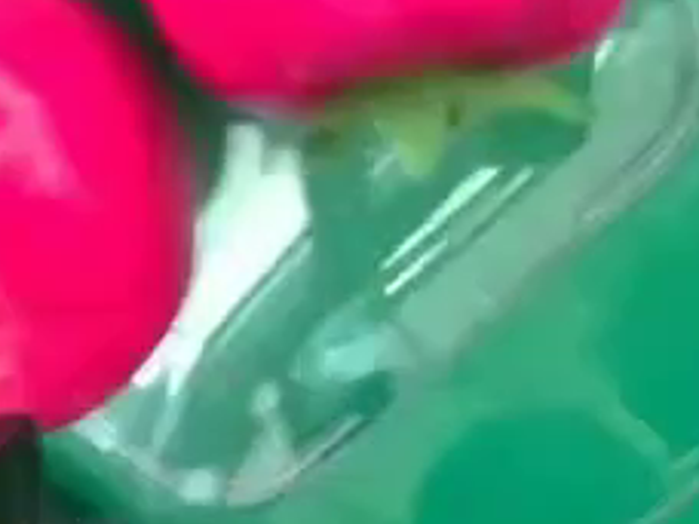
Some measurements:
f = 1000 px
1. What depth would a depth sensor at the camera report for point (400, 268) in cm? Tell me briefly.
Looks like 19.6 centimeters.
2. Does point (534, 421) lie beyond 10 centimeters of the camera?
yes
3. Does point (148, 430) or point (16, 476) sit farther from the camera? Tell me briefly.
Point (148, 430) is the more distant one.
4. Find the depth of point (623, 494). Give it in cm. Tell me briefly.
21.5 centimeters from the camera.
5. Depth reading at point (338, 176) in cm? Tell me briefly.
Point (338, 176) sits about 19.0 centimeters away.
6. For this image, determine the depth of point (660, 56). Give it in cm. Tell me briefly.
Depth: 18.5 centimeters.
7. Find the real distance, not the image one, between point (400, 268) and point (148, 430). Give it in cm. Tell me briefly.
About 6.3 centimeters.
